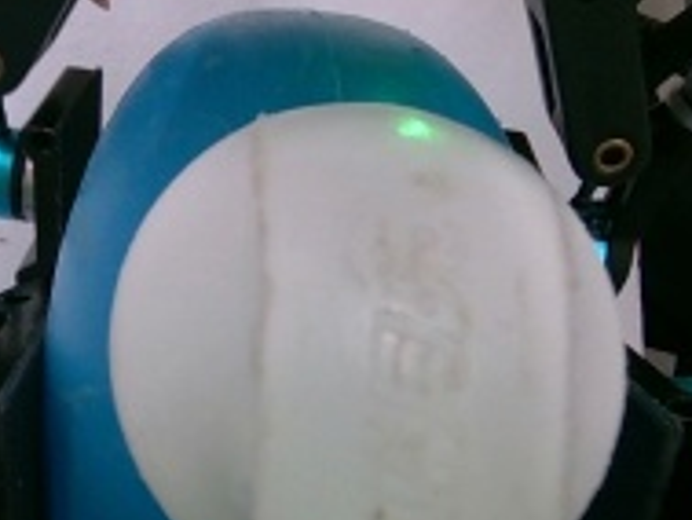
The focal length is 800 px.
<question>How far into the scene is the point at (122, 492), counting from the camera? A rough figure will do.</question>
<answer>Maybe 8 cm.</answer>
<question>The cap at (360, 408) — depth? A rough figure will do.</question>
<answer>6 cm.</answer>
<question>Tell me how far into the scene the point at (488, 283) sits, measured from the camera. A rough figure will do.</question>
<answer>Depth: 6 cm.</answer>
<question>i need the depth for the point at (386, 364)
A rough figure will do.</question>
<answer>Its depth is about 6 cm.</answer>
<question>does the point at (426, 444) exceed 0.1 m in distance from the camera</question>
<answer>nope</answer>
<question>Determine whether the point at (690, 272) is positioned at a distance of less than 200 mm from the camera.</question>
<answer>nope</answer>
